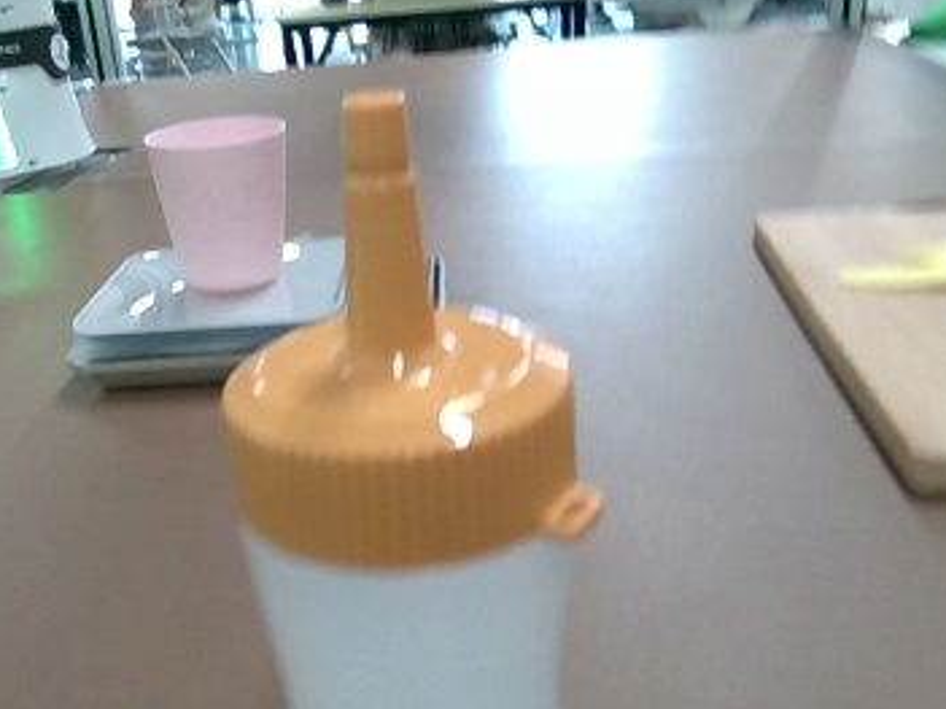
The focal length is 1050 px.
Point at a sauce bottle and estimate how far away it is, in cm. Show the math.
Location: (405, 667)
Endpoints: (255, 575), (582, 539)
Apparent size = sqrt((582 - 255)^2 + (575 - 539)^2) = 329 px
Real size: about 4.8 cm
Distance from the camera = focal length * real size / apparent size = 1050 * 4.8 / 329 = 15.3 cm
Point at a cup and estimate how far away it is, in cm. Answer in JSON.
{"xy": [216, 200], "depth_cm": 54.2}
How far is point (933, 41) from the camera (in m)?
1.371
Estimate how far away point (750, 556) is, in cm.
37.1
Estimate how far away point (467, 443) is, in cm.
13.3
